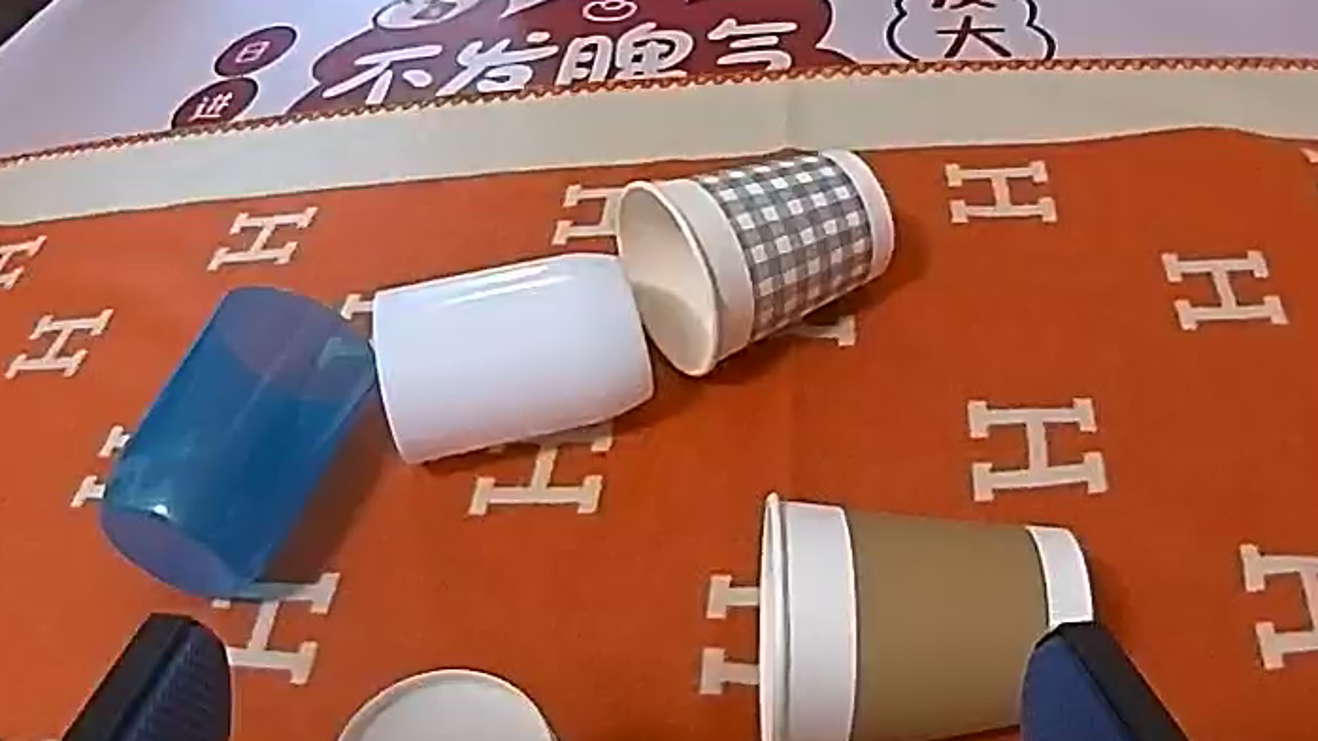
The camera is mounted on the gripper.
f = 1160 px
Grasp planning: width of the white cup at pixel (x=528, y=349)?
approximately 62 mm
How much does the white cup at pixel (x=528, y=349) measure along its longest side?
approximately 92 mm
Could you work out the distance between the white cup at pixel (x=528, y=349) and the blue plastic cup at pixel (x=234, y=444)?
approximately 109 mm
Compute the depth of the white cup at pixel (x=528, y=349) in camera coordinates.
approximately 401 mm
